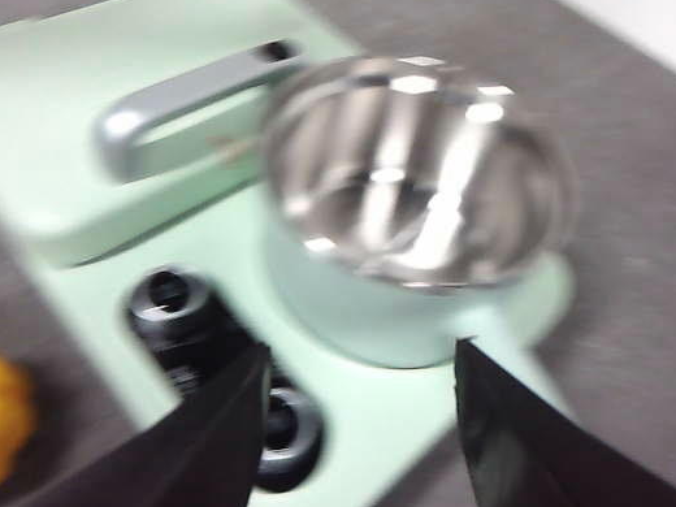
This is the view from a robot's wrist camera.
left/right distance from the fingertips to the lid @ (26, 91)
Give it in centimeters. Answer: 19.5 left
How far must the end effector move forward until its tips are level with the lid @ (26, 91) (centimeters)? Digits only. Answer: 24.3
